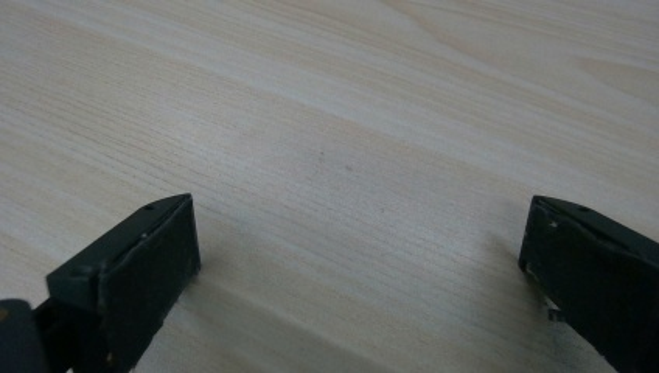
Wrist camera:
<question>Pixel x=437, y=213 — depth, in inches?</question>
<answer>Estimated at 4 inches.</answer>
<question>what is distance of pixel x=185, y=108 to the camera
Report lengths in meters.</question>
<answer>It's about 0.12 meters away.</answer>
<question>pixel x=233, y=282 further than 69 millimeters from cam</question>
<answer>yes</answer>
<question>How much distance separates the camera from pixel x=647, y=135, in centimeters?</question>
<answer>Around 12 centimeters.</answer>
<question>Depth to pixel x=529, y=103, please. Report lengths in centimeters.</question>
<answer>About 13 centimeters from the camera.</answer>
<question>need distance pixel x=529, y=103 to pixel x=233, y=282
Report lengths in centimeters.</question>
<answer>Roughly 12 centimeters.</answer>
